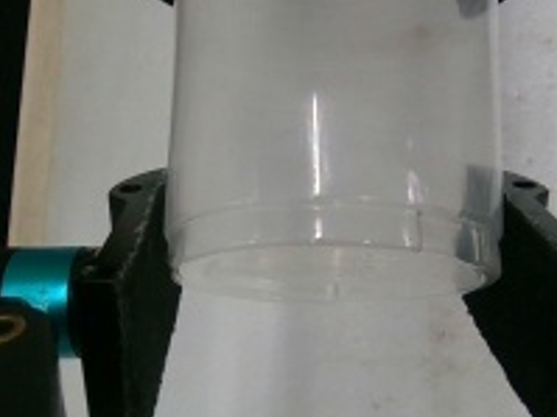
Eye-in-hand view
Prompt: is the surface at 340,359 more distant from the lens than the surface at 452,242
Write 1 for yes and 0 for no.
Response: 1

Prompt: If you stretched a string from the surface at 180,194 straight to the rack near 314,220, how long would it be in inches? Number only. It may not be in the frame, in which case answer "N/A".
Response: N/A

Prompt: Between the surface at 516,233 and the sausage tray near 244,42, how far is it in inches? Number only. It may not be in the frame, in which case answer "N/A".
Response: N/A

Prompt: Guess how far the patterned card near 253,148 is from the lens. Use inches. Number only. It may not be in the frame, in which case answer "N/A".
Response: N/A

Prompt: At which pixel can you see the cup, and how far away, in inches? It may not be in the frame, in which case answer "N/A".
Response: 337,104, 3.0 in

